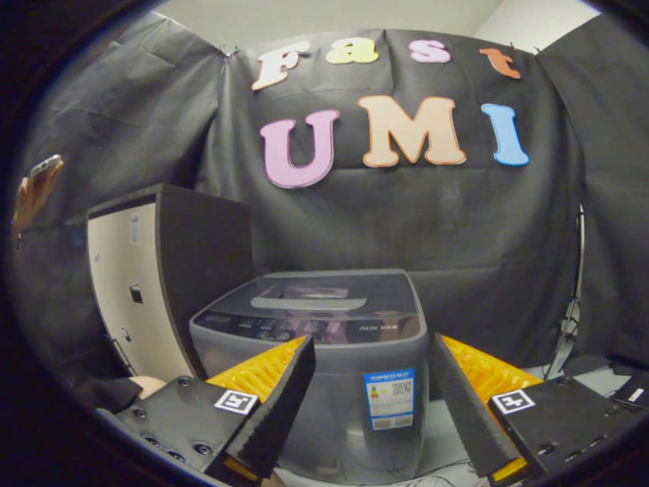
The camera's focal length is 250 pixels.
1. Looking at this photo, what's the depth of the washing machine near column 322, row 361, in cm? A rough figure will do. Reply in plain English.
Looking through the camera, the washing machine near column 322, row 361 is about 27cm away.
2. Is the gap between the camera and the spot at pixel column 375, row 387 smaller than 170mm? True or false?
False.
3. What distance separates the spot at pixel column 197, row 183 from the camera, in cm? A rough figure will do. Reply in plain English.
In this image, the depth of the spot at pixel column 197, row 183 is roughly 89cm.
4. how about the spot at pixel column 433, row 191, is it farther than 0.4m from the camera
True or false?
True.
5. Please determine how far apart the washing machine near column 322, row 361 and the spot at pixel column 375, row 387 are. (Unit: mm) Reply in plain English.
Straight-line distance, the washing machine near column 322, row 361 to the spot at pixel column 375, row 387: 80mm.
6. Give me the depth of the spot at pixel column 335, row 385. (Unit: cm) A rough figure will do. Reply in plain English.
The range from the camera to the spot at pixel column 335, row 385 is 27cm.
